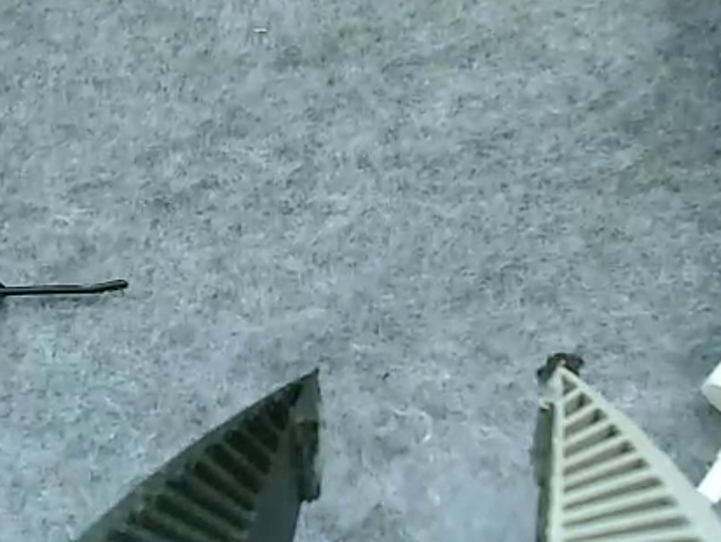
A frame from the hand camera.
Query: What is the depth value of the surface at (370, 474)? Tell me briefly.
Result: About 0.166 m.
Query: Give an estimate of the distance between the surface at (370, 474) and the surface at (540, 203). Tell me briefly.
Result: Just about 0.069 m.
Query: Which of the surface at (119, 28) or the surface at (418, 420) is the shorter distance from the camera? Answer in a sentence.
Result: That's the surface at (418, 420).
Query: Camera distance of the surface at (187, 247)? Tell me briefly.
Result: Estimated at 0.184 m.
Query: How far away does the surface at (540, 203) sit from the point where this was shot? Answer in a sentence.
Result: The depth is 0.175 m.
Query: Where along the depth axis is the surface at (323, 268), counting from the camera? Tell me briefly.
Result: About 0.178 m.
Query: Compute the depth of the surface at (203, 347) in camera coordinates. Answer in a sentence.
Result: The camera is 0.178 m from the surface at (203, 347).
